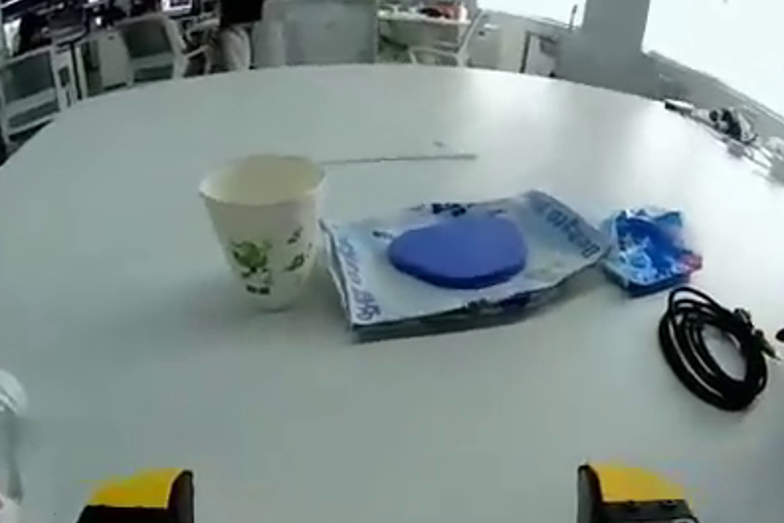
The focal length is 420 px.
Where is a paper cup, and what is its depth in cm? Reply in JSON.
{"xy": [264, 226], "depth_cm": 21.6}
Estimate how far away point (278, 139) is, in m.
0.49
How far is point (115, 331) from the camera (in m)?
0.23
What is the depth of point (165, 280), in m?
0.28
